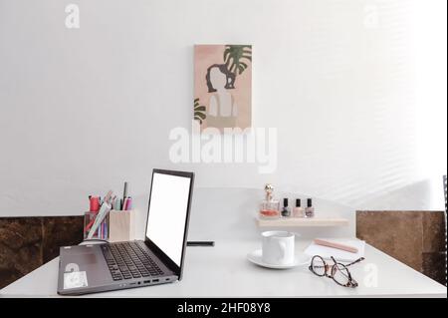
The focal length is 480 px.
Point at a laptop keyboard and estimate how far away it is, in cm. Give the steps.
Position in the image: (129, 261)
Edge pixels: (102, 250), (162, 272)
Size in the image = √((162 − 102)² + (272 − 250)²) = 64 px
Physical size ≈ 14.5 cm
Depth = focal length × physical size ÷ size in the image = 480 × 14.5 ÷ 64 = 108.8 cm
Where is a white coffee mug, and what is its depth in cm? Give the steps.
Position in the image: (278, 247)
Edge pixels: (274, 231), (282, 264)
Size in the image = √((282 − 274)² + (264 − 231)²) = 34 px
Physical size ≈ 7.5 cm
Depth = focal length × physical size ÷ size in the image = 480 × 7.5 ÷ 34 = 105.9 cm
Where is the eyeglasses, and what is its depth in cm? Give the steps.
Position in the image: (335, 271)
Edge pixels: (311, 263), (356, 282)
Size in the image = √((356 − 311)² + (282 − 263)²) = 49 px
Physical size ≈ 10.8 cm
Depth = focal length × physical size ÷ size in the image = 480 × 10.8 ÷ 49 = 105.8 cm
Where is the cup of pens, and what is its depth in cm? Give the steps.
Position in the image: (110, 217)
Edge pixels: (84, 237), (131, 200)
Size in the image = √((131 − 84)² + (237 − 200)²) = 60 px
Physical size ≈ 16.0 cm
Depth = focal length × physical size ÷ size in the image = 480 × 16.0 ÷ 60 = 128.0 cm
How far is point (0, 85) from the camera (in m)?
1.355
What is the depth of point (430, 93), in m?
1.397
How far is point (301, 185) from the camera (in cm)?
138.4
